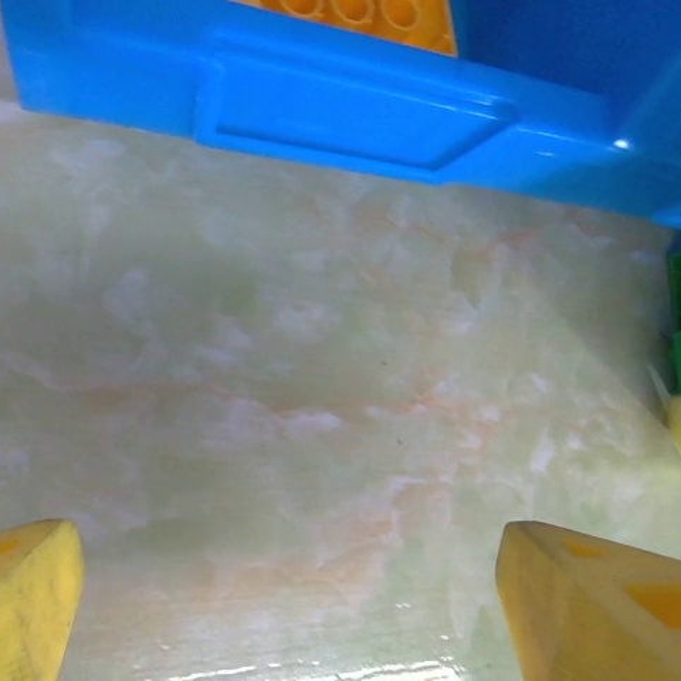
1. Along the approach vector, what's the offset from the TCP to the blue tray @ [596, 102] (cm)? Leave out the unit.
8.1
2. The blue tray @ [596, 102] sideways from the fingers: how far (cm)? Leave out the unit. Use signs: + is left.
-7.5
